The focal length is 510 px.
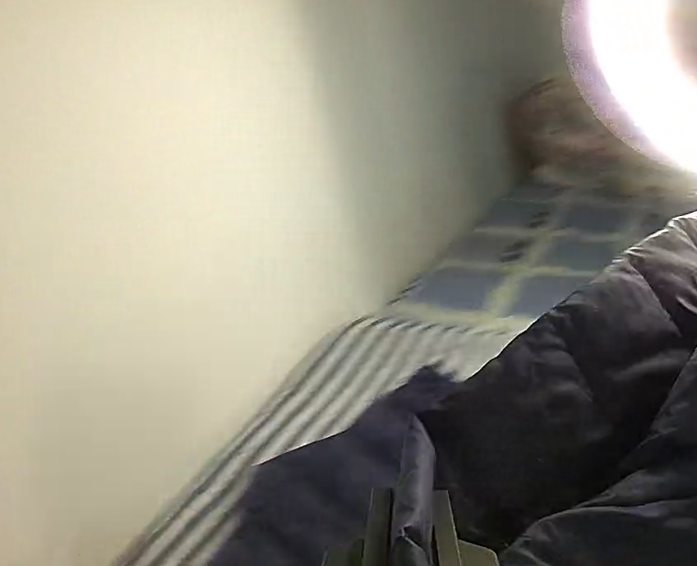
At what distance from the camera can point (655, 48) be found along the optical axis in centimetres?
36.7

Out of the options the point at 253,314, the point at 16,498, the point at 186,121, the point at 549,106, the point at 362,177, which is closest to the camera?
the point at 16,498

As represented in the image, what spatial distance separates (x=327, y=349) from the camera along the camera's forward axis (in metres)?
0.591

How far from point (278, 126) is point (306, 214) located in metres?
0.107

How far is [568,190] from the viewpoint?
998 mm

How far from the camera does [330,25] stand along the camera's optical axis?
55.2 centimetres

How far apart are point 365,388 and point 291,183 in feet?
0.760

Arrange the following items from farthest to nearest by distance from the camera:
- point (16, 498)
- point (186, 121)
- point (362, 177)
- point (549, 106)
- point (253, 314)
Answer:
point (549, 106) → point (362, 177) → point (253, 314) → point (186, 121) → point (16, 498)

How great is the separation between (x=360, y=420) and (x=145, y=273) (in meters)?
0.230

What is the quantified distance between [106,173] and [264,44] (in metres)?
0.218

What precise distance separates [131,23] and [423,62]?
0.485m

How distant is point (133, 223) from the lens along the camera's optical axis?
1.286 ft

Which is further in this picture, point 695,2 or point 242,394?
point 242,394

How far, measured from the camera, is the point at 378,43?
63.1cm

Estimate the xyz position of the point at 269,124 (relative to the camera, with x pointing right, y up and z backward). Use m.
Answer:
(-0.083, 0.165, -0.505)

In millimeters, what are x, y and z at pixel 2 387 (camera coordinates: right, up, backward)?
(-255, -63, -303)

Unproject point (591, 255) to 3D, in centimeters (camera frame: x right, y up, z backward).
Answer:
(36.7, 5.1, -71.5)

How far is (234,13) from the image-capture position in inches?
17.39

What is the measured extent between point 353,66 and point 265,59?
0.487 ft

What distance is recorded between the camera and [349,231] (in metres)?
0.635

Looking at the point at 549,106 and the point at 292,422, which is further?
the point at 549,106

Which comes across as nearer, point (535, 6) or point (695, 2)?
point (695, 2)

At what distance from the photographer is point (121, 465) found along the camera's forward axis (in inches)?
15.39
